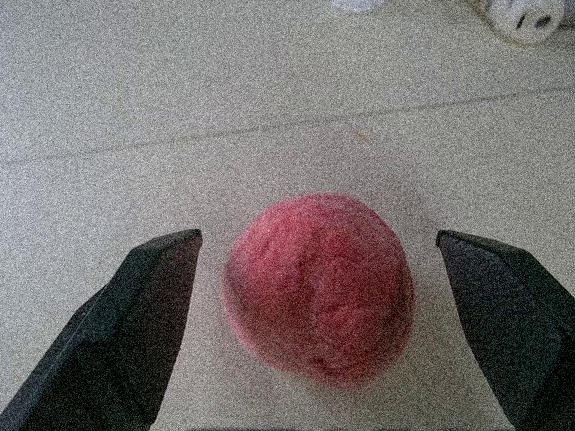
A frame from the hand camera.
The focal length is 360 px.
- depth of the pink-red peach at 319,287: 3.3in.
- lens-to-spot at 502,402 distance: 2.8in.
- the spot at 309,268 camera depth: 3.3in.
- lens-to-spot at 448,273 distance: 3.7in.
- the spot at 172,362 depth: 3.0in.
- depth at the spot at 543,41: 9.2in.
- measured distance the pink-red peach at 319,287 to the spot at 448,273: 1.5in.
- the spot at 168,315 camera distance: 3.0in.
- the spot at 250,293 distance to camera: 3.6in.
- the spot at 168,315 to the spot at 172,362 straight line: 0.4in.
